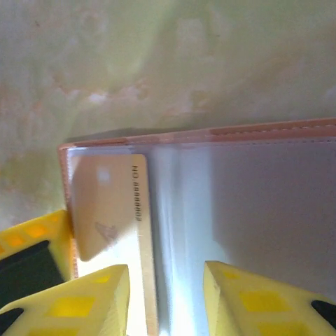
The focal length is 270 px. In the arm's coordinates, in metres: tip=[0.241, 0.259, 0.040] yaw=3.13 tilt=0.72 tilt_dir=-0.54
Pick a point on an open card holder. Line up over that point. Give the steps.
Open card holder: at (250, 210)
Where the gripper would land: (199, 253)
Gap right in the picture ≈ 0.021 m
Gap up in the picture ≈ 0.020 m
Picture right, in the arm's axes = (cos(yaw), sin(yaw)) = (cos(3.13), sin(3.13)) = (-1.000, 0.012)
Picture up, in the arm's axes = (-sin(yaw), cos(yaw)) = (-0.012, -1.000)
Move = gap right × picture right + gap up × picture up = 0.021 × (-1.000, 0.012) + 0.020 × (-0.012, -1.000) = (-0.021, -0.020) m
Target = tip + move = (0.241, 0.259) + (-0.021, -0.020) = (0.220, 0.239) m
Length of the move = √((-0.021)² + (-0.020)²) = 0.029 m
Lined up before moving (within 0.02 m)? 0.029 ≥ 0.02, so no
